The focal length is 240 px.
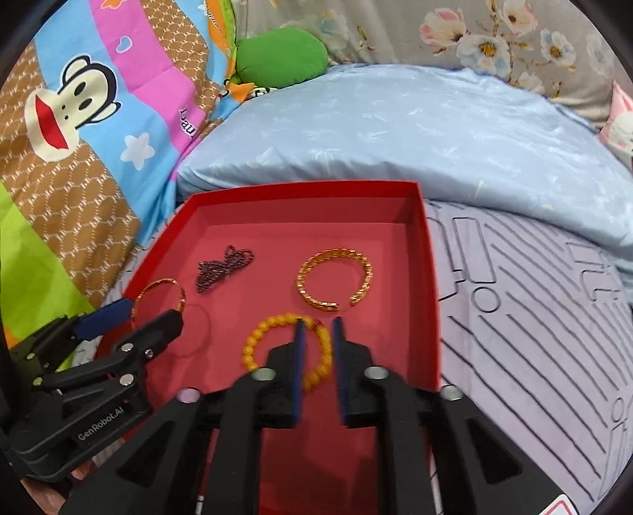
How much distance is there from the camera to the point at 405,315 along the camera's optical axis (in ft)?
0.540

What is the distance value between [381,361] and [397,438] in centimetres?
10.6

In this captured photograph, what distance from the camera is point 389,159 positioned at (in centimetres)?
24.1

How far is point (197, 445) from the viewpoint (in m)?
0.049

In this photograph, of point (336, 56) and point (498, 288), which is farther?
point (336, 56)

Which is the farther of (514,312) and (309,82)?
(309,82)

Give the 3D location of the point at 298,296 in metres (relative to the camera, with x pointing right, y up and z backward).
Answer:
(-0.015, -0.023, -0.193)

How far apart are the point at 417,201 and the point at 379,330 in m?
0.105

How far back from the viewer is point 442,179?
0.219 meters

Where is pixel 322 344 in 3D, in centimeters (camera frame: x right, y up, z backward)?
(0.3, -5.3, -16.0)

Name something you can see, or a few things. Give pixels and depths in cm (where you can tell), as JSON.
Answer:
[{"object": "yellow bead bracelet", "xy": [253, 344]}, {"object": "cuff", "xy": [336, 277], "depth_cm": 19.7}, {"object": "striped lilac sheet", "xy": [533, 337]}]

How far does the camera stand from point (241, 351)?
170 mm

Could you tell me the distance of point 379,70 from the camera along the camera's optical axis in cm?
62.6

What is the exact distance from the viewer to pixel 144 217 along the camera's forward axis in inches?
11.84

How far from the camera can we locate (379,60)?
0.664 meters

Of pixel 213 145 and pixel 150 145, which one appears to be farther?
pixel 213 145

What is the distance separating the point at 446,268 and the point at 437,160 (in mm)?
131

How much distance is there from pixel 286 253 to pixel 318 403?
134 millimetres
